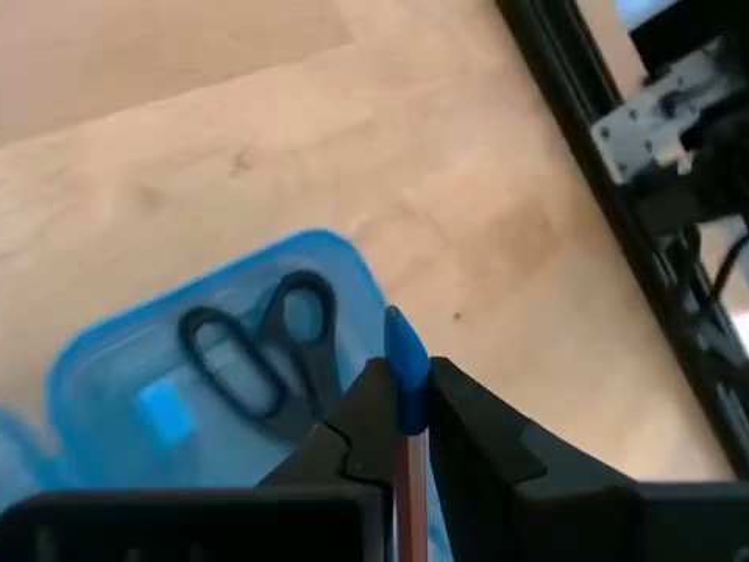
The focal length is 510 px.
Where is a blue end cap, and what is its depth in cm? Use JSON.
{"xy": [163, 411], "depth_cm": 24.4}
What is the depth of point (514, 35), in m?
0.518
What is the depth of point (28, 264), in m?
0.234
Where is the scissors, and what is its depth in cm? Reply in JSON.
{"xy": [295, 411], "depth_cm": 27.7}
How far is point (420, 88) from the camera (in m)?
0.421
